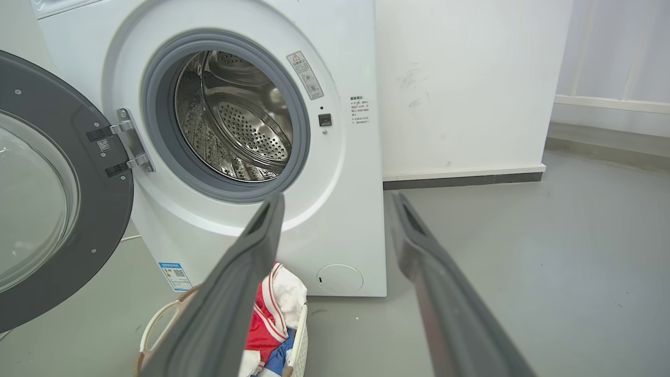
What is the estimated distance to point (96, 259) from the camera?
1.663 feet

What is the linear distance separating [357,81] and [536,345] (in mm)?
648

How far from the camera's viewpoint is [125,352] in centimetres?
63.9

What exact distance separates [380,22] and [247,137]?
0.602 metres

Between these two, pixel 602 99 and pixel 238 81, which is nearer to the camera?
pixel 238 81

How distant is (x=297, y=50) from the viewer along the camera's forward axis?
16.77 inches

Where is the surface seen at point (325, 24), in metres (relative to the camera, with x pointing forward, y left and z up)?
(0.388, 0.015, 0.245)

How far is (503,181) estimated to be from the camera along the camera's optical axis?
110.6cm

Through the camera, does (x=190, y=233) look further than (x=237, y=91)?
No

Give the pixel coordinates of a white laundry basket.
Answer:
[158,326]

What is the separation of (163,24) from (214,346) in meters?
0.555

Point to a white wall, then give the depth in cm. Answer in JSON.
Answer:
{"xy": [471, 81], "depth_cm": 94.0}

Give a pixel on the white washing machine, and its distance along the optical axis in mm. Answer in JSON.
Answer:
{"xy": [344, 198], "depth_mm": 531}

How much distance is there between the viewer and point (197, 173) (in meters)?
0.599

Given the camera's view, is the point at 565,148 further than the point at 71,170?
Yes

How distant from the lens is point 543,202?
965 millimetres

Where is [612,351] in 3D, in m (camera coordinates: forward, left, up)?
(0.507, -0.562, -0.332)

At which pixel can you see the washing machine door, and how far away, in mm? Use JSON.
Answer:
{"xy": [73, 156], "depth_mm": 446}

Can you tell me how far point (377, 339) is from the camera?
0.603m

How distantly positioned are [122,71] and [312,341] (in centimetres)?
69.3

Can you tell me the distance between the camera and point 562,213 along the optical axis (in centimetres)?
89.3
